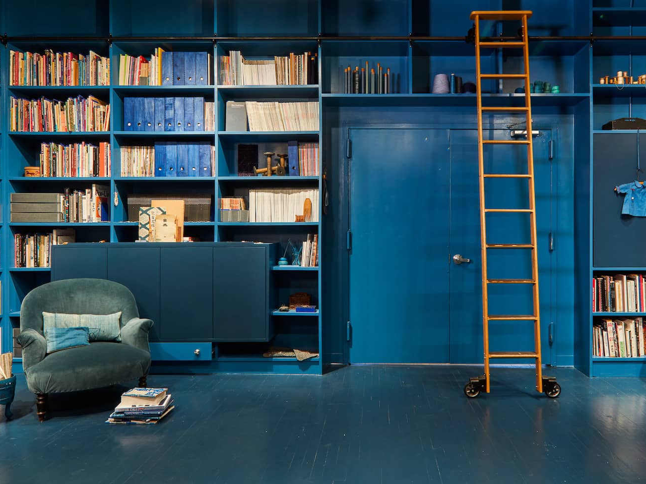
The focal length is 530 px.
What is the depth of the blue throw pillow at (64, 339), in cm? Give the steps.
Opposite edges: (46, 341), (89, 336)
True size ≈ 30.6 cm
Apparent size = sqrt((89 - 46)^2 + (341 - 336)^2) = 43 px
Depth = focal length * true size / apparent size = 530 * 30.6 / 43 = 377.2 cm
